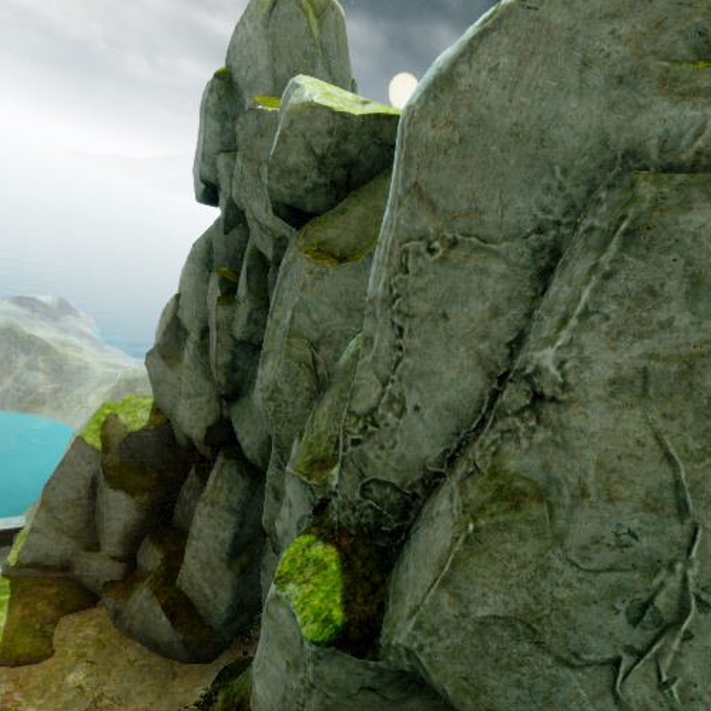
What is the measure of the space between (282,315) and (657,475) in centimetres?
552

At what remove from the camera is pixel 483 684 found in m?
2.49

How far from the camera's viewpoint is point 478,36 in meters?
2.87

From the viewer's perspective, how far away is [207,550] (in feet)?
49.0

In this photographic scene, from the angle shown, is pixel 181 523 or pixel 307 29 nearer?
pixel 307 29

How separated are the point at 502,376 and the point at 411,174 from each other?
4.90ft

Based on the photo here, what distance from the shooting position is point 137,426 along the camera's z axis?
17.2 m

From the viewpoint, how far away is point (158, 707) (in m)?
13.0

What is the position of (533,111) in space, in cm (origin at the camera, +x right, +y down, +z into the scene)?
(107, -143, 276)

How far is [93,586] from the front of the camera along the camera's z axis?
16.9 metres

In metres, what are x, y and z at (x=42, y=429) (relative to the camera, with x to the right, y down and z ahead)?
(-29.95, 7.39, 46.30)

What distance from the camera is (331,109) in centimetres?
670

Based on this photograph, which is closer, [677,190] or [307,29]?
[677,190]

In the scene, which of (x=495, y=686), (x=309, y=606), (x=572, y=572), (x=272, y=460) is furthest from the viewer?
(x=272, y=460)

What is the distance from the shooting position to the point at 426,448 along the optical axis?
10.4 ft

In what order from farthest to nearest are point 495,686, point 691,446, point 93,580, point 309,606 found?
point 93,580, point 309,606, point 495,686, point 691,446

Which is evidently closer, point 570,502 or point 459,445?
point 570,502

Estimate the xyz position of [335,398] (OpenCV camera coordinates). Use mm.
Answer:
(-171, 414, 4270)

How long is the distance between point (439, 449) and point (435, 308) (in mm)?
982

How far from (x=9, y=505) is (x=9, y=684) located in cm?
3256

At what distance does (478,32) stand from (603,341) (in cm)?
203

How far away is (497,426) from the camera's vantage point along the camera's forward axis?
9.04 ft

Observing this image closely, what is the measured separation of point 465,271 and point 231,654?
16673 mm
